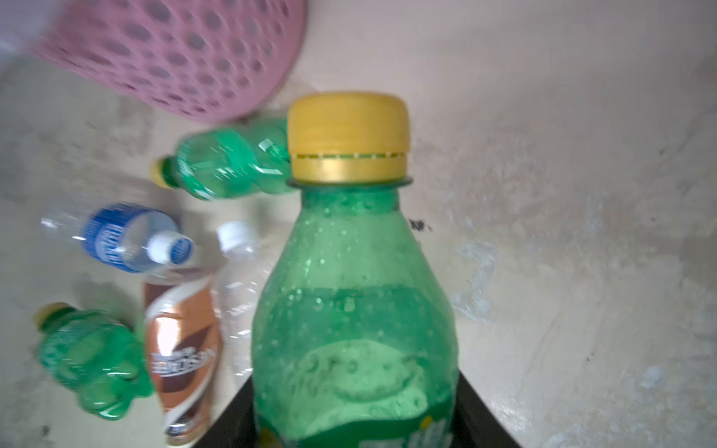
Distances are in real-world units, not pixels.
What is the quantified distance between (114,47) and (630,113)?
0.350 metres

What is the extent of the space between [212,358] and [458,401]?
244 mm

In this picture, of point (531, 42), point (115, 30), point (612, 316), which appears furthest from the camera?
point (531, 42)

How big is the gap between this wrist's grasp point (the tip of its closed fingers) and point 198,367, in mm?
199

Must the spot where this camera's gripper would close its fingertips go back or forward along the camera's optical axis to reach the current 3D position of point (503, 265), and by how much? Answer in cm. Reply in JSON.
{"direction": "forward", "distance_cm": 9.9}

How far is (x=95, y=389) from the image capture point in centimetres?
22.7

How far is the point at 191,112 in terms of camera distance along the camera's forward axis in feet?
0.815

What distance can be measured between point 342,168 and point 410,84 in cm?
20.7

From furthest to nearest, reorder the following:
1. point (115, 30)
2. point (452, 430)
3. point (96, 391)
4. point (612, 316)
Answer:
point (96, 391) > point (612, 316) > point (115, 30) > point (452, 430)

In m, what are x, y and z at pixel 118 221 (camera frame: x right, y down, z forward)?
(-0.218, 0.001, 0.233)

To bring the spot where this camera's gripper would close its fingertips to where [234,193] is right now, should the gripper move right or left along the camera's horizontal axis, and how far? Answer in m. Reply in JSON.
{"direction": "left", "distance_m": 0.105}

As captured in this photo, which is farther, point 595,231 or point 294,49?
point 294,49

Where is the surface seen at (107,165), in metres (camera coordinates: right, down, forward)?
(-0.328, -0.069, 0.335)

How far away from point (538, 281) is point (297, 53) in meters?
0.293

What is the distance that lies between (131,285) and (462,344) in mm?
367

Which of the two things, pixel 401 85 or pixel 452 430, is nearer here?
pixel 452 430

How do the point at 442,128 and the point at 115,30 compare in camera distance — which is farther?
the point at 442,128

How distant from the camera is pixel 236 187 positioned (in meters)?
0.217

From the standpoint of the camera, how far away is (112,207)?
248 millimetres

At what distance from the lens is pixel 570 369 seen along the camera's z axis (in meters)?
0.176

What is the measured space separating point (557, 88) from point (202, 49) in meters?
0.270

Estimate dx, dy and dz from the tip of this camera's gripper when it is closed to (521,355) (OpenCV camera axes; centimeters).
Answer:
(12.3, 4.2, 9.0)

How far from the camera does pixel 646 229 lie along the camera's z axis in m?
0.171

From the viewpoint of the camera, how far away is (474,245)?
0.657ft

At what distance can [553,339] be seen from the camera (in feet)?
0.591

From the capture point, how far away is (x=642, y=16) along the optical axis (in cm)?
18.2

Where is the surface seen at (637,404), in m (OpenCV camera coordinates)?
(0.184, 0.112, 0.164)
